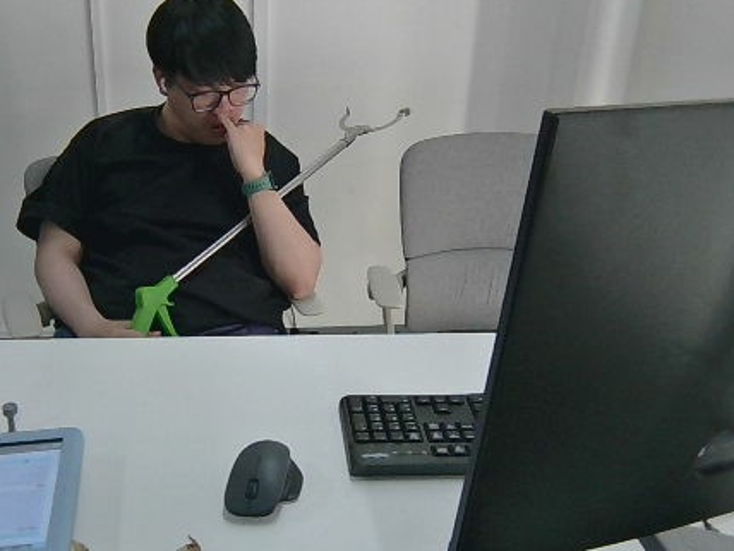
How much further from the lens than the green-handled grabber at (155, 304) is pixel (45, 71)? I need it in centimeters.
~75.0 centimetres

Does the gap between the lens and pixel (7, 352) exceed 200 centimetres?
No

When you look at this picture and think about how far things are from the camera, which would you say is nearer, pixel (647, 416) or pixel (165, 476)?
Pixel (647, 416)

